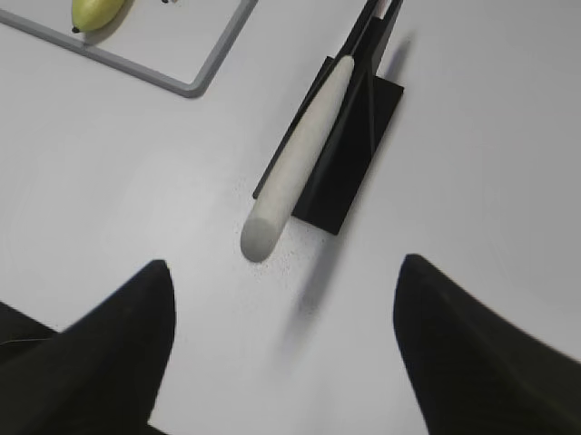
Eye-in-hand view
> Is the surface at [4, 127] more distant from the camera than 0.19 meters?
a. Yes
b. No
a.
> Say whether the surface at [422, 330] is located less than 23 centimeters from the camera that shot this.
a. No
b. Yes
b.
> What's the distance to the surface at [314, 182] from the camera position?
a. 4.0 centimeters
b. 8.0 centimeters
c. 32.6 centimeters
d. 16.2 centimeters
c.
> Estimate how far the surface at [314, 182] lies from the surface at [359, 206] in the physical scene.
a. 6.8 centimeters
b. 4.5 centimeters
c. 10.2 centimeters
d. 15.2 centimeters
a.
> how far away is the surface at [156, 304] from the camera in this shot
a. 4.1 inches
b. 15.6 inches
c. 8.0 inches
a.
